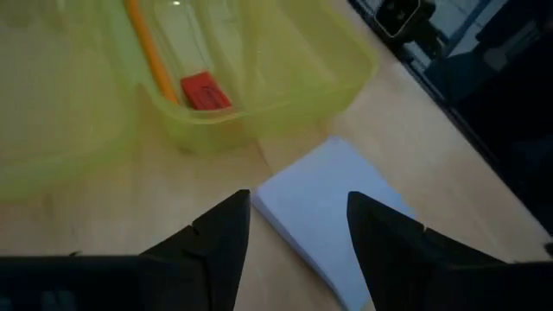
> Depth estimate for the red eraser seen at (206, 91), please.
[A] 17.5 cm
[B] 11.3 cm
[A] 17.5 cm
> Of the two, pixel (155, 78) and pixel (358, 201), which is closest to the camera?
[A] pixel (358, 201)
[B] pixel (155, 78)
[A] pixel (358, 201)
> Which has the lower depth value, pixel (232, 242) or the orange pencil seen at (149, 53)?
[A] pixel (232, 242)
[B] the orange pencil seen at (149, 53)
[A] pixel (232, 242)
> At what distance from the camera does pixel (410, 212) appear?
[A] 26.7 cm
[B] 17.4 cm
[B] 17.4 cm
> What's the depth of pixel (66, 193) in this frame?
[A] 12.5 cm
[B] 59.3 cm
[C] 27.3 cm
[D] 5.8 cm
[A] 12.5 cm
